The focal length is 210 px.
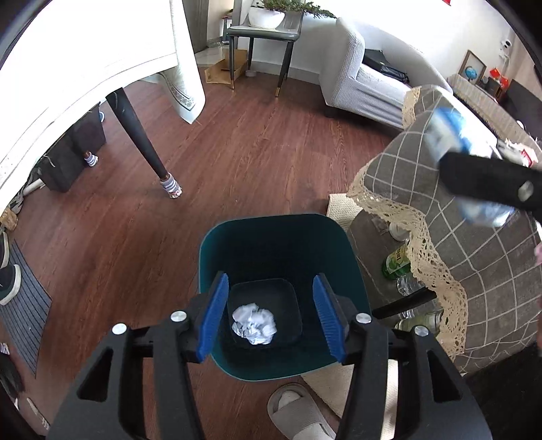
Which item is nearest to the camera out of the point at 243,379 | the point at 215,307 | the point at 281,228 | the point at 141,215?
the point at 215,307

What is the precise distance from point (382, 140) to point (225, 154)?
2.931 feet

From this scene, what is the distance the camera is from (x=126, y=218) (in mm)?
573

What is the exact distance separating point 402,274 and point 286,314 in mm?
299

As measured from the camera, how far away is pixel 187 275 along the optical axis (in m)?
0.519

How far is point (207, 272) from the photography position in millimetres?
289

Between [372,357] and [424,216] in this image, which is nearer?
[372,357]

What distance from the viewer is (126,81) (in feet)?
0.682

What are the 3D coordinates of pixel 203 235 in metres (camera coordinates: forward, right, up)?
(0.585, -0.191, -0.033)

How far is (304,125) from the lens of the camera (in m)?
0.957

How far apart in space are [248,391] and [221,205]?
1.787ft

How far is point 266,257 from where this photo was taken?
17.26 inches

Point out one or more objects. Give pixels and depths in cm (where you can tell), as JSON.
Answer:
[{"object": "slipper", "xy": [298, 410]}, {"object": "dark teal waste bin", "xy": [268, 221], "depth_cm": 31.2}, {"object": "crumpled pale paper ball", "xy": [255, 323], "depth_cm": 44.1}, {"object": "packet", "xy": [451, 132]}]

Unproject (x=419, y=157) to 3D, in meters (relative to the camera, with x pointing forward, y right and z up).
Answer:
(0.200, 0.188, 0.084)

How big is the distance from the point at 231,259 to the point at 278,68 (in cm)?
158.8

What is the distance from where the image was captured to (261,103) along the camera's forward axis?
103.7cm

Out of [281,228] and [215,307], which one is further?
[281,228]

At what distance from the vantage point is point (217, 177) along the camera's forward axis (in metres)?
0.704
